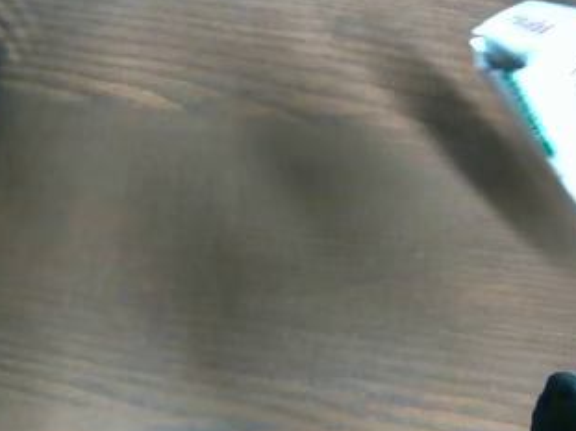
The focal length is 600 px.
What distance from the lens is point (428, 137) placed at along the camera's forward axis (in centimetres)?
37.6

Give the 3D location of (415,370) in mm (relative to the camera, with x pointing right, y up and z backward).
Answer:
(67, -82, -325)

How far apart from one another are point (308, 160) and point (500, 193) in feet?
0.383

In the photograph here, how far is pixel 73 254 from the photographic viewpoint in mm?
329

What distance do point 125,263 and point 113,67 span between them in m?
0.131

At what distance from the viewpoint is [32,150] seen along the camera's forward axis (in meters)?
0.349

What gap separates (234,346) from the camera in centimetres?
32.0

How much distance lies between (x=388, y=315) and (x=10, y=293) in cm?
20.6

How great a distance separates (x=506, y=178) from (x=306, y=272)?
137 millimetres

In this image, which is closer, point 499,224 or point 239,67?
point 499,224

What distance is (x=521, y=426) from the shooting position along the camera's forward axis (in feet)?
1.050

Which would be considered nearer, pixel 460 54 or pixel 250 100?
pixel 250 100

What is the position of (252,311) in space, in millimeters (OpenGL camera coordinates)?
(-20, -52, -328)

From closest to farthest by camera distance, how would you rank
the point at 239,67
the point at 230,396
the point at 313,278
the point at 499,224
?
the point at 230,396 → the point at 313,278 → the point at 499,224 → the point at 239,67

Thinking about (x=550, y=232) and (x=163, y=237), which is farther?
(x=550, y=232)

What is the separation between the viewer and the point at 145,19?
0.391 m

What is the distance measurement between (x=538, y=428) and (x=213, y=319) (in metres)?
0.240

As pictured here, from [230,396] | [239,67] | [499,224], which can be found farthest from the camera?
[239,67]

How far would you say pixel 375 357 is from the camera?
0.326 m

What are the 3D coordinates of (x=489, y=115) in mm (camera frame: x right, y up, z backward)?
(127, 63, -386)

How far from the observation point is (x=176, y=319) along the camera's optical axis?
322 mm

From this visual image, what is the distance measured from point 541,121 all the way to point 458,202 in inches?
7.20

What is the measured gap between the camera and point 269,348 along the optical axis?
1.055 feet
